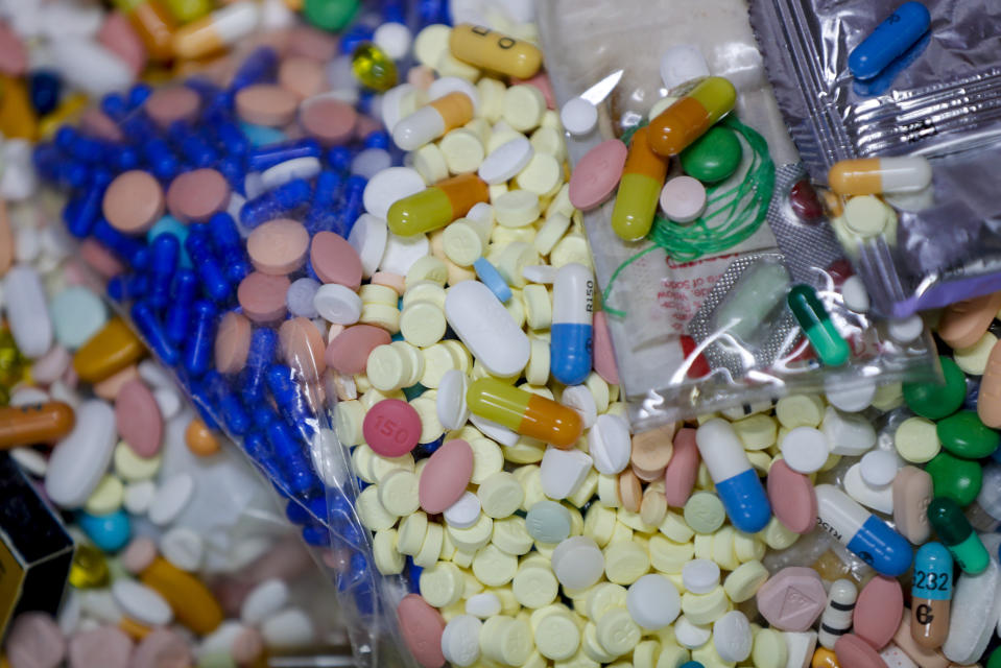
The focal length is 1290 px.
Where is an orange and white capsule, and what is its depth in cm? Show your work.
Pixel: (880, 175)
Edge pixels: (828, 179), (930, 172)
Size in pixels = √((930 − 828)² + (179 − 172)²) = 102 px
Real size ≈ 1.4 cm
Distance = focal length × real size / size in pixels = 1290 × 1.4 / 102 = 17.7 cm
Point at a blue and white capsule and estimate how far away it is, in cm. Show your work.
Pixel: (572, 324)
Edge pixels: (570, 384), (574, 262)
Size in pixels = √((574 − 570)² + (384 − 262)²) = 122 px
Real size ≈ 1.9 cm
Distance = focal length × real size / size in pixels = 1290 × 1.9 / 122 = 20.1 cm
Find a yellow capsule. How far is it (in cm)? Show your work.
Pixel: (494, 51)
Edge pixels: (449, 37), (541, 66)
Size in pixels = √((541 − 449)² + (66 − 37)²) = 96 px
Real size ≈ 1.6 cm
Distance = focal length × real size / size in pixels = 1290 × 1.6 / 96 = 21.5 cm
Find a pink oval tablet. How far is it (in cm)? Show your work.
Pixel: (139, 419)
Edge pixels: (129, 381), (148, 456)
Size in pixels = √((148 − 129)² + (456 − 381)²) = 77 px
Real size ≈ 1.3 cm
Distance = focal length × real size / size in pixels = 1290 × 1.3 / 77 = 21.8 cm
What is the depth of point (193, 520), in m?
0.225
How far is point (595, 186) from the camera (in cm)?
19.9
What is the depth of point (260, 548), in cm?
22.6
